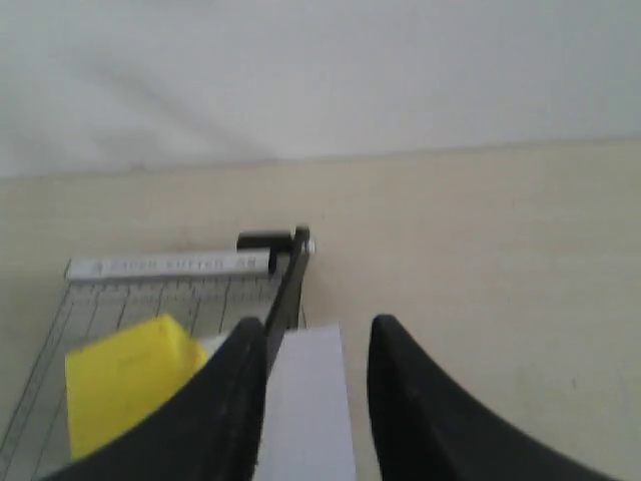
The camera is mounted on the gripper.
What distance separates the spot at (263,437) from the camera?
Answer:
Around 31 centimeters.
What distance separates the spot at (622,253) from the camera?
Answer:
Around 36 centimeters.
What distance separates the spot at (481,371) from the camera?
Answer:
Around 32 centimeters.
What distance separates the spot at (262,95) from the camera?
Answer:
Around 42 centimeters.
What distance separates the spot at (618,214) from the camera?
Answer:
Around 38 centimeters.
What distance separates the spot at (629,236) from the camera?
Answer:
Around 36 centimeters.
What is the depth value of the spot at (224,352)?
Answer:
I'd estimate 10 centimeters.
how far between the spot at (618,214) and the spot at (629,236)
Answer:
Roughly 2 centimeters in a straight line.
